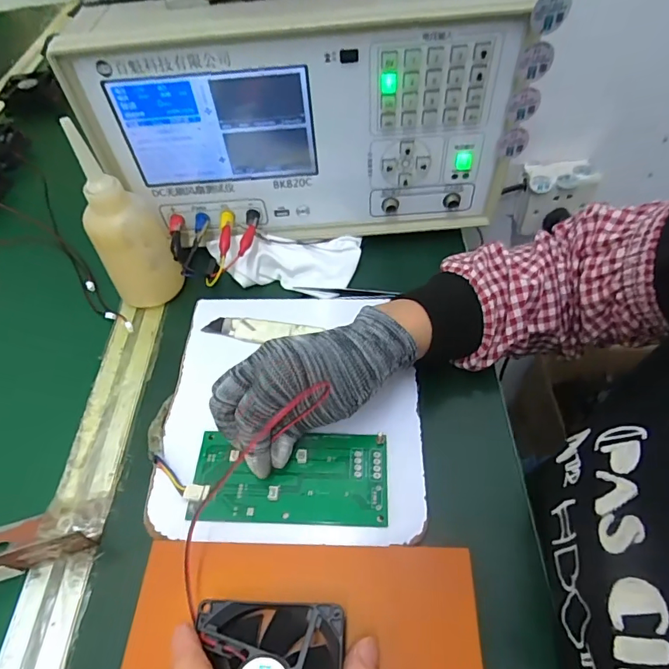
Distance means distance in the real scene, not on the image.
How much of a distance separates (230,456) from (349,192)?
338 millimetres

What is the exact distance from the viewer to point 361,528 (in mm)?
293

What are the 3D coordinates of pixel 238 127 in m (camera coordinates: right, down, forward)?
(-0.080, -0.171, 0.391)

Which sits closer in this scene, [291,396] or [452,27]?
[291,396]

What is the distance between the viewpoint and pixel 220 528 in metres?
0.30

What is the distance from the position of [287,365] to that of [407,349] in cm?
8.6

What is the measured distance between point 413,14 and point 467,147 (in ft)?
0.38

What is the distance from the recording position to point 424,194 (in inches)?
17.33

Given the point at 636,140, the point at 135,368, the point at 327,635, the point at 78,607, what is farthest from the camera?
the point at 636,140

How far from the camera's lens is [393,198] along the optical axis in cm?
44.2

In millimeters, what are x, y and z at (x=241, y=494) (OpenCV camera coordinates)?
(-64, 110, 307)

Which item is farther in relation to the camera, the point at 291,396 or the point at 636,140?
the point at 636,140

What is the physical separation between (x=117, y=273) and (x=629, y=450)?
409mm

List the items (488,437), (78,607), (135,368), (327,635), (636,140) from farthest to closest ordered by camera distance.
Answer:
(636,140)
(135,368)
(488,437)
(78,607)
(327,635)

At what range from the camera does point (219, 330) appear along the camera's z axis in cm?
40.2

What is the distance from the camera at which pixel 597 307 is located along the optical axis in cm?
33.5

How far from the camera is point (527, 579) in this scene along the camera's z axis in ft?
0.93

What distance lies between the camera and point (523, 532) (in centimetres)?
30.6

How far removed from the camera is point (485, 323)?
338 mm

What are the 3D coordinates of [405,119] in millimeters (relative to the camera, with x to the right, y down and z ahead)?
(58, -175, 385)

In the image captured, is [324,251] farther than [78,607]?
Yes

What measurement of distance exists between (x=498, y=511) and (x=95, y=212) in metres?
0.39

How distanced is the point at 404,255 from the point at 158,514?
327 mm
